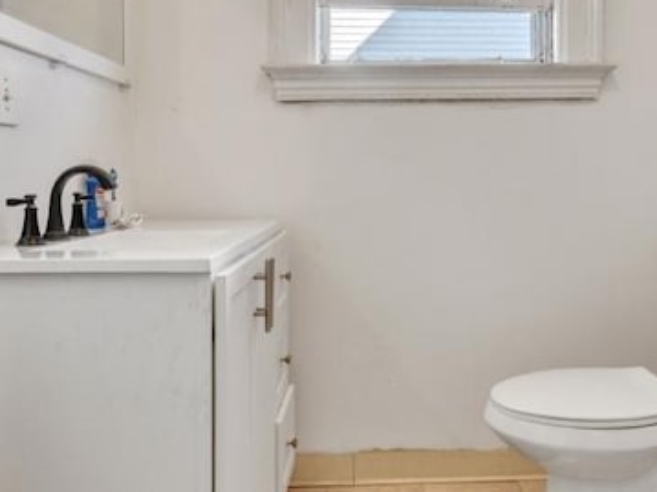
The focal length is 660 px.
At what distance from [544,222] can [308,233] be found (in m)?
0.72

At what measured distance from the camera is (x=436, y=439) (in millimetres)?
2024

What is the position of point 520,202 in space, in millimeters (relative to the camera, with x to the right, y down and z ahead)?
(588, -135, 1983)

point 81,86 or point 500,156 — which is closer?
point 81,86

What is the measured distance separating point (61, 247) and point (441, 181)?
115cm

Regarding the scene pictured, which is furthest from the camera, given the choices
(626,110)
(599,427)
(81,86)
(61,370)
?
(626,110)

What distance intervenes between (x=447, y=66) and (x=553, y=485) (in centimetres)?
118

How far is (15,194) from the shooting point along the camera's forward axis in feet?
4.50

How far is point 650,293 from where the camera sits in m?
1.97

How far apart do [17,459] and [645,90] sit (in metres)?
1.88

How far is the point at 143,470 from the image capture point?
1.04 metres

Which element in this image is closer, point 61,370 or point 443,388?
point 61,370

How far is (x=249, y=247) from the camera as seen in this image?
4.44ft

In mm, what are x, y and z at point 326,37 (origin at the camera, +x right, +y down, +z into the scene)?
(-3, -643, 2027)

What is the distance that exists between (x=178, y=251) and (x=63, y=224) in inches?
16.4

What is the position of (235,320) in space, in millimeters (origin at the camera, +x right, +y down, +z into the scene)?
(-157, 127, 1147)

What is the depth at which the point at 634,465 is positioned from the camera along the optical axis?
142 cm

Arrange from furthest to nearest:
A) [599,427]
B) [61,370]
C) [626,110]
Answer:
[626,110] → [599,427] → [61,370]

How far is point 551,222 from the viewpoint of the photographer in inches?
78.1

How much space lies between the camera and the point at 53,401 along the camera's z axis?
1.03 metres

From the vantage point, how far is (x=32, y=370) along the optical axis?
1.03 meters

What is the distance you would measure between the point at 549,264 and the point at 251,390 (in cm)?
109
